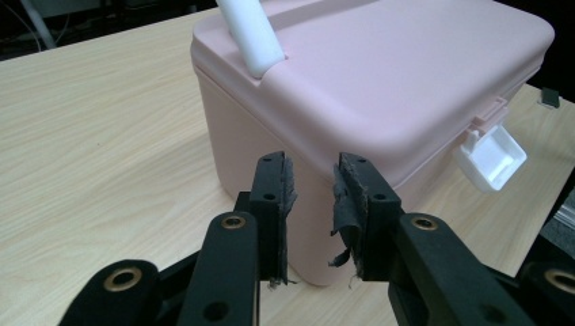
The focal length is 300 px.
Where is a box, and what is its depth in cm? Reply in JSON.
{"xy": [398, 78], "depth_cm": 14.3}
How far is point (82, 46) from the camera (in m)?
0.442
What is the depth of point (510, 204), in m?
0.286
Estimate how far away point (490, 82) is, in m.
0.155
